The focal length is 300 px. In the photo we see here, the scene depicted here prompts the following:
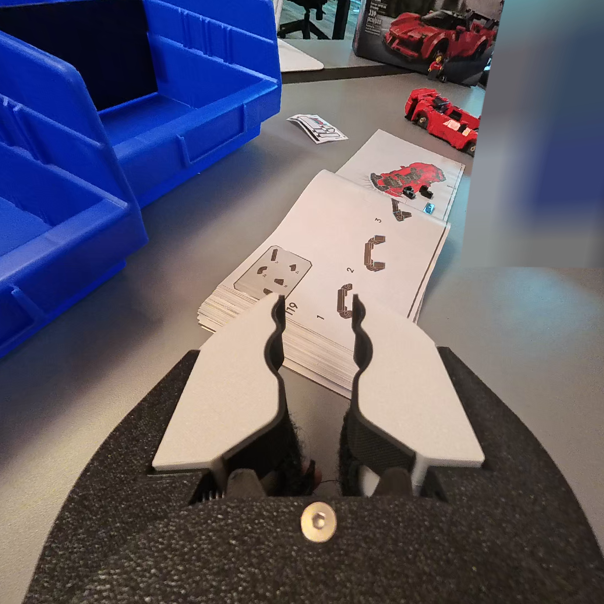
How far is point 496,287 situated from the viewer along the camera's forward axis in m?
0.25

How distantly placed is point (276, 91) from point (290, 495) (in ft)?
1.07

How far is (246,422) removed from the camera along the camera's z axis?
0.231 ft

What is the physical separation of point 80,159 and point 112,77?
224 millimetres

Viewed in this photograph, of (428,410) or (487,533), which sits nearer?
(487,533)

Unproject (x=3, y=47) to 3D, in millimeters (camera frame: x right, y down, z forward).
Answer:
(-117, -100, 130)

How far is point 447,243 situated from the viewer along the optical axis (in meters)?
0.28

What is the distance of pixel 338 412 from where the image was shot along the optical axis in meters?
0.16

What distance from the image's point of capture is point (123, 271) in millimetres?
203

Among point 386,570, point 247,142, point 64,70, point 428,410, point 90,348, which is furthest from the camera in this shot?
point 247,142

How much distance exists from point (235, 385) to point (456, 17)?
0.79 m

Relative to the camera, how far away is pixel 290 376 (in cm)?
17.2

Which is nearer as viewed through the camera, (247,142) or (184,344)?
(184,344)

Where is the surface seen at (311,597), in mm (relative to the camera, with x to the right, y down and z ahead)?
(1, 42, 40)

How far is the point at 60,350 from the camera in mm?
165

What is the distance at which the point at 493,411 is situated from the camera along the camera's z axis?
68mm

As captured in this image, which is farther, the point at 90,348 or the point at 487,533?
the point at 90,348

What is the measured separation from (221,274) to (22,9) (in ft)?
0.78

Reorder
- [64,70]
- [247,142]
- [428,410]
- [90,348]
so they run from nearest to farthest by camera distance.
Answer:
[428,410]
[64,70]
[90,348]
[247,142]

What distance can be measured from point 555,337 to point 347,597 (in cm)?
26.5

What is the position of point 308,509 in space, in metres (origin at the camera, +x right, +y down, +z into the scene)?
(0.001, 0.036, 0.050)

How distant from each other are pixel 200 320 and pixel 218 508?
0.15 m

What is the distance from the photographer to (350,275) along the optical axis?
8.88 inches
